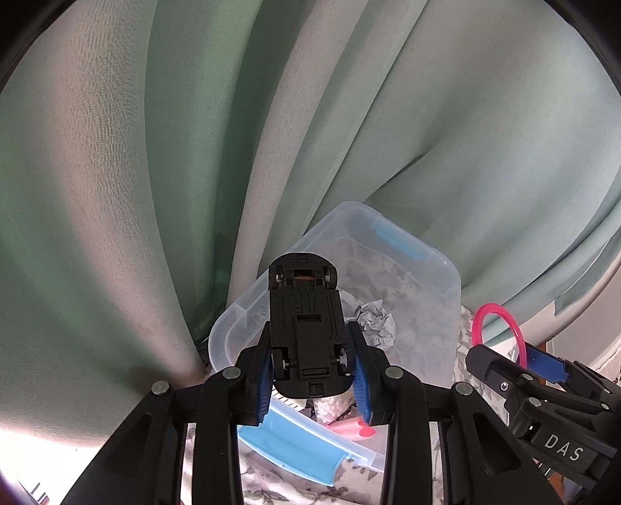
### Check: the point at column 224, row 265 nearer than 1000 mm to camera? Write 1 for yes and 0 for no.
1

### Determine whether the point at column 400, row 305 or the point at column 348, row 372 is closer to the camera.
The point at column 348, row 372

### How far would I have to move to get from the point at column 234, row 323 to the point at column 432, row 122 in a straight line?
380 mm

### What depth would a depth sensor at the camera report for the point at column 432, row 122?
283 mm

